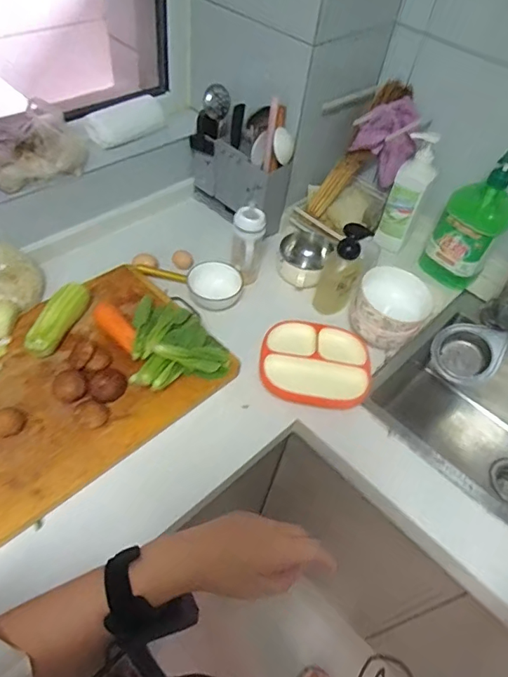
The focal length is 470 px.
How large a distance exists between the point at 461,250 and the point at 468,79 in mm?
351

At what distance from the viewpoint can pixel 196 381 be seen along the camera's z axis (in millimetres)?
820

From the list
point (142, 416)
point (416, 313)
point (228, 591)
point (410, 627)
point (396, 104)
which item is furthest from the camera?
point (410, 627)

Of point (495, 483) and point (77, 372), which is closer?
point (77, 372)

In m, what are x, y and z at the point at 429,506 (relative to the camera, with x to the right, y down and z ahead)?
(0.285, 0.274, 0.771)

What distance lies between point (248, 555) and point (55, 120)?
3.181 ft

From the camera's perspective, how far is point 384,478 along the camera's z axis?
799 mm

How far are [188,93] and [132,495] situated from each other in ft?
3.210

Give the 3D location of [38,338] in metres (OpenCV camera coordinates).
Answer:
(-0.374, 0.000, 0.790)

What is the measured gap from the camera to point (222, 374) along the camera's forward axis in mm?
836

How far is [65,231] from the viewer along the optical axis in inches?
41.17

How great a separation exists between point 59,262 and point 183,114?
1.558ft

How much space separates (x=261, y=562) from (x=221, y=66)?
118.3cm

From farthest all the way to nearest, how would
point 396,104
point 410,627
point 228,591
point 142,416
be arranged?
point 410,627
point 396,104
point 142,416
point 228,591

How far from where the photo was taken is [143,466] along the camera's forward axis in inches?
29.92

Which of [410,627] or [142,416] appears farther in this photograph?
[410,627]

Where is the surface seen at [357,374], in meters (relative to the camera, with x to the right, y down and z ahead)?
(0.190, 0.067, 0.867)

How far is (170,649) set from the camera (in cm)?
101.4

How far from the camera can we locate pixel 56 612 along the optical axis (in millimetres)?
358

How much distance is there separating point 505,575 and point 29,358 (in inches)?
33.20

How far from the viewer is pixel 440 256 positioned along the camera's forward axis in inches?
41.69

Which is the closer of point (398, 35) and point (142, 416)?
point (142, 416)

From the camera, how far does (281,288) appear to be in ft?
3.531
